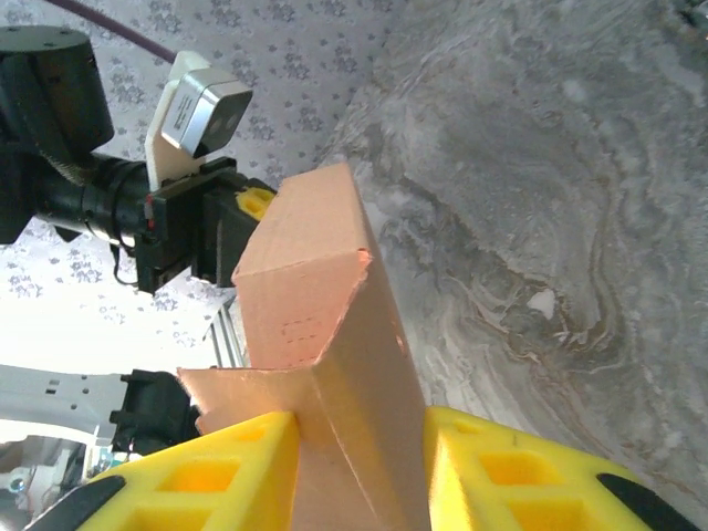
Could you tell me how far apart the box @ x=315, y=278 and the point at x=264, y=276 really are? (in centimeters)
Answer:
1.4cm
Could you tell me how far apart the point at x=497, y=93 and the point at x=273, y=472 really are? (in centimeters)
Answer:
42.7cm
Could you tell me how far apart the point at x=30, y=433 and the point at x=446, y=123 really are? (in centimeters)
Answer:
52.0cm
Could you tell me how far apart the point at x=335, y=149 and the point at x=440, y=461 really are? (in centimeters)
Answer:
64.4cm
Which one's nearer, the box @ x=315, y=278 or the point at x=30, y=433?
Answer:
the box @ x=315, y=278
Could you check if the point at x=497, y=93 is closer to the camera than 30cm?
Answer:
no
the point at x=446, y=123 or the point at x=264, y=276 nearer to camera
Answer:
the point at x=264, y=276
